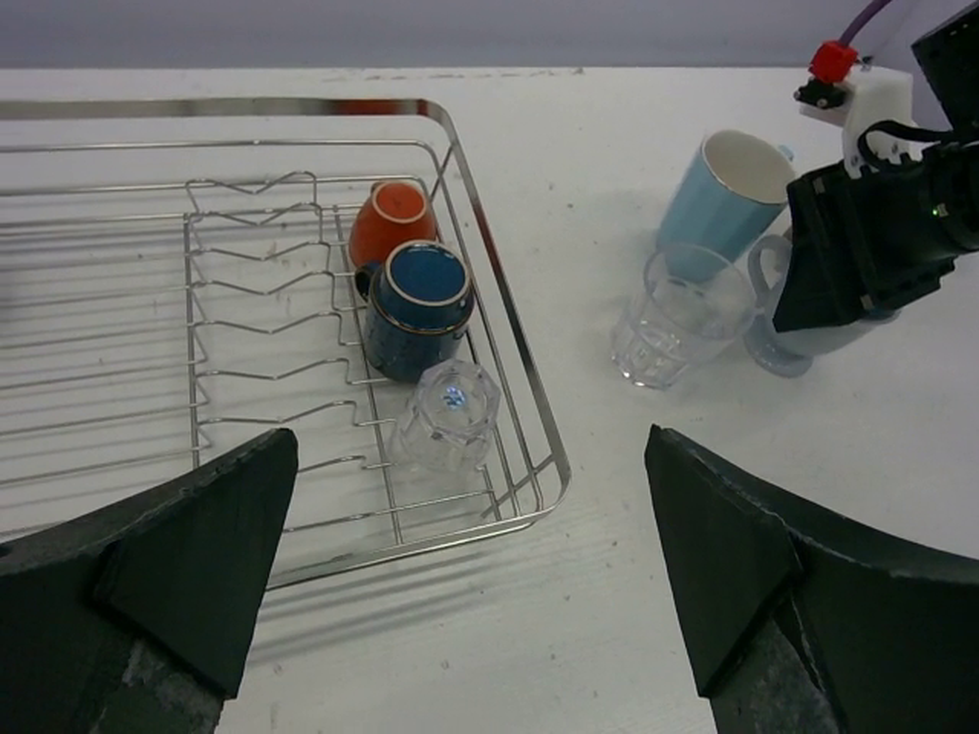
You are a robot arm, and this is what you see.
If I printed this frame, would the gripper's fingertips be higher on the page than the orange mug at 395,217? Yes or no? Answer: no
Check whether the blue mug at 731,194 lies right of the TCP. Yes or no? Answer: yes
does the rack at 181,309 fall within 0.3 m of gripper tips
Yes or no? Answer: no
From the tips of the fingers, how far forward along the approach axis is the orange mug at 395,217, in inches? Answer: 10.3 in
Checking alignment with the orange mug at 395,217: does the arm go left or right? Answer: left
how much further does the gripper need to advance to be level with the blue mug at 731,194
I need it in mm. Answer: 308 mm
